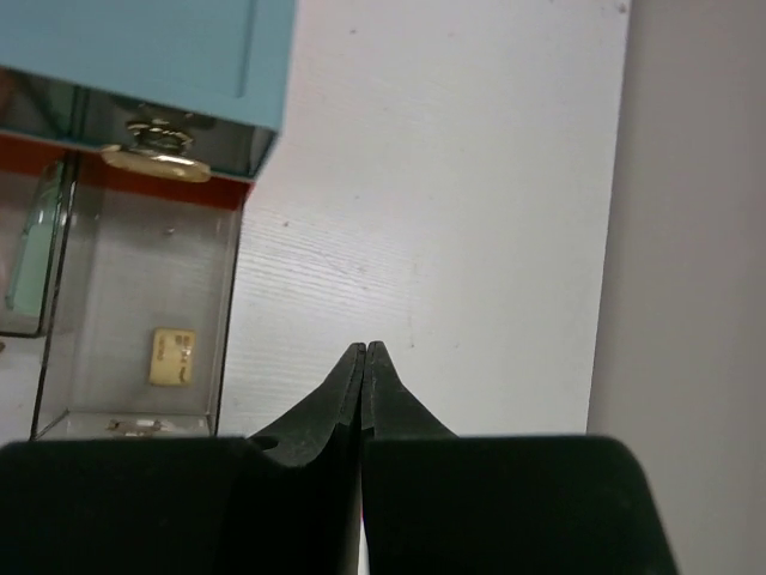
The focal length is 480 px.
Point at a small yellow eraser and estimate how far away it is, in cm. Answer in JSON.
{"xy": [174, 344], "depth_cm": 27.0}
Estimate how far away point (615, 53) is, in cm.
44.6
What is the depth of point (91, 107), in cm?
16.4
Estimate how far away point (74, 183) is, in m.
0.22
